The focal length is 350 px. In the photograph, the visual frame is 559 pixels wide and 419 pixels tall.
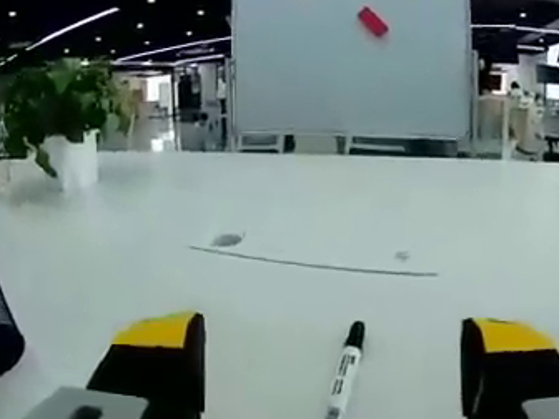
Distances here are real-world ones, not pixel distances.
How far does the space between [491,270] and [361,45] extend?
39.59 inches

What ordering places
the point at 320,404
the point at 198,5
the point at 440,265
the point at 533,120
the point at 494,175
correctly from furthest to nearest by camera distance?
the point at 198,5 → the point at 533,120 → the point at 494,175 → the point at 440,265 → the point at 320,404

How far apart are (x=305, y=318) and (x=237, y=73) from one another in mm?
1210

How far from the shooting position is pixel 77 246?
17.17 inches

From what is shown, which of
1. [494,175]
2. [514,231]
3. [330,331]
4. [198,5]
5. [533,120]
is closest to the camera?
[330,331]

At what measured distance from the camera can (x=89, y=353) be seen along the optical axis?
238mm

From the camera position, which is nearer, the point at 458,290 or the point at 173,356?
the point at 173,356

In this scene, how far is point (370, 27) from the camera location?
106.0 cm

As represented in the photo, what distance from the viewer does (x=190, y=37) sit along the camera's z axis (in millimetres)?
4358

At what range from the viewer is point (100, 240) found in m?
0.459

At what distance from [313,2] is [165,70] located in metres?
3.965

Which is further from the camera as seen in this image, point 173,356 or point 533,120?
point 533,120

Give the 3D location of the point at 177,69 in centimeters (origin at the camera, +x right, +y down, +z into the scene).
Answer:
(-148.6, -192.4, 451.9)

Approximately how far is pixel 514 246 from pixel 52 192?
92.3 cm

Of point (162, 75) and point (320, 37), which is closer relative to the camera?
point (320, 37)

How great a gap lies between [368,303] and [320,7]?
114.0 centimetres

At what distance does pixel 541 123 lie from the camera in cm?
333.8

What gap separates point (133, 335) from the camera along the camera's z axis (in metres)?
0.094

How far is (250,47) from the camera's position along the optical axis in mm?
1252

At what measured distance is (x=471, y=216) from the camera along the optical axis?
17.94 inches

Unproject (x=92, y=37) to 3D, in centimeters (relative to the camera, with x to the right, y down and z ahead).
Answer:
(-318.0, -267.0, 466.9)

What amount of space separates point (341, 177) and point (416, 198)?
0.204m

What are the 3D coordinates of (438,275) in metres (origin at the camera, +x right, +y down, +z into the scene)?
(0.157, 0.070, 0.324)
